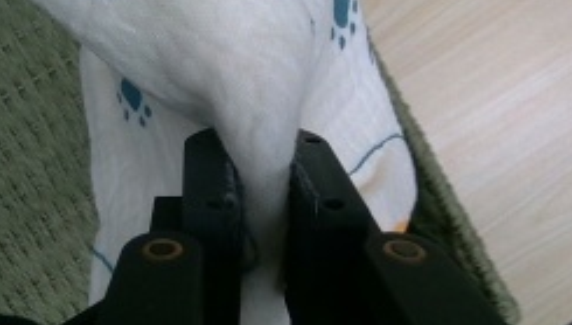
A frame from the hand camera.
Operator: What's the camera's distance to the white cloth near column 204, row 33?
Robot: 8.7 centimetres.
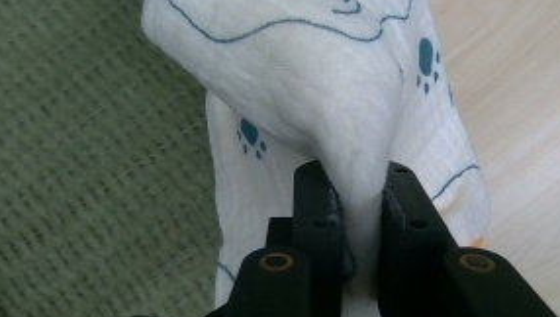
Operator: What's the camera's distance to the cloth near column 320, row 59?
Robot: 9.1 centimetres.
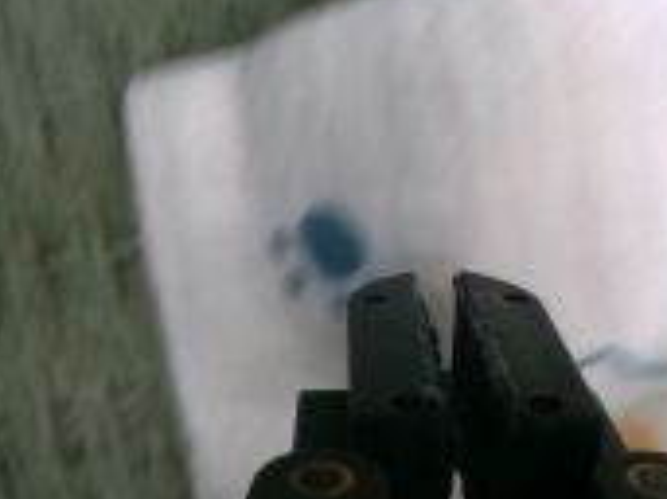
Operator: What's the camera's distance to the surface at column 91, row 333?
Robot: 13.9 centimetres.
